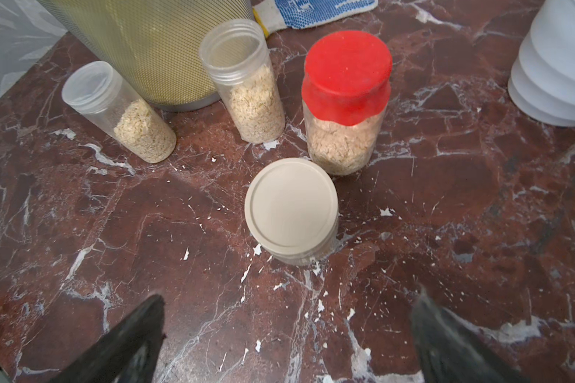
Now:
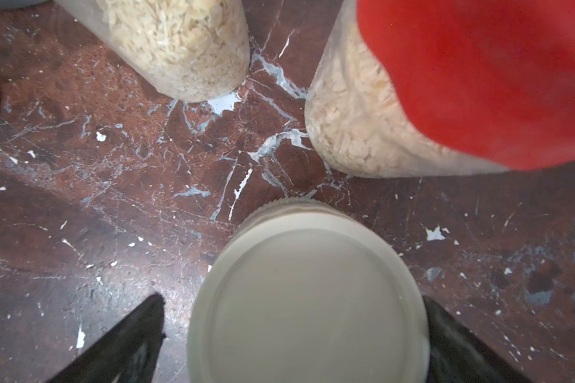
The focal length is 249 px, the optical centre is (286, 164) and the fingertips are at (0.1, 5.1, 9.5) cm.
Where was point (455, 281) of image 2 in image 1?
[400, 241]
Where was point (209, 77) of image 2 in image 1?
[264, 127]
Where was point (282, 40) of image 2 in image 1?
[301, 117]
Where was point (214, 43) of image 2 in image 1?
[267, 112]
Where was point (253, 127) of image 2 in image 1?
[284, 155]
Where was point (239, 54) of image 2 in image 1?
[278, 119]
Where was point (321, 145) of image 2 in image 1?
[313, 155]
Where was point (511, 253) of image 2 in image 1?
[439, 227]
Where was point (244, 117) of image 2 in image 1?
[280, 151]
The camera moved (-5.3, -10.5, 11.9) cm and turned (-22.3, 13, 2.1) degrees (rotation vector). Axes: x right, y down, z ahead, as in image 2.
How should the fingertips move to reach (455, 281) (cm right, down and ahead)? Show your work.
In image 1: (400, 241)
Lens distortion: small
Without the rotation = (400, 241) rotated by (22.3, -13, -2.1) degrees = (335, 137)
Shift in y = 137 − 281 = -144 px
Pixels from centre = 137 − 164 = -27 px
Depth = (focal length × move down − pixels from centre × move ahead) / shift = (249 × (-10.5) − (-27) × 11.9) / (-144) = (-2614.5 − (-321.3)) / (-144) = -2293.2 / (-144) = 15.9 cm
Right of the camera ≈ 10.9 cm
Down from the camera ≈ 7.0 cm
Offset = (right, down, depth) − fingertips = (10.9, 7.0, 15.9) − (0.1, 5.1, 9.5) = (10.8, 1.9, 6.4) cm
Is that point where the fingertips would close? no
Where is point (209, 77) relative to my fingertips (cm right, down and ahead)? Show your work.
In image 1: (264, 127)
Lens distortion: small
Without the rotation = (264, 127) rotated by (22.3, -13, -2.1) degrees = (192, 12)
Shift in y = 12 − 77 = -65 px
Pixels from centre = 12 − 164 = -152 px
Depth = (focal length × move down − pixels from centre × move ahead) / shift = (249 × (-10.5) − (-152) × 11.9) / (-65) = (-2614.5 − (-1808.8)) / (-65) = -805.7 / (-65) = 12.4 cm
Right of the camera ≈ -3.8 cm
Down from the camera ≈ -4.0 cm
Offset = (right, down, depth) − fingertips = (-3.8, -4.0, 12.4) − (0.1, 5.1, 9.5) = (-3.9, -9.1, 2.9) cm
Is that point where the fingertips would close? no
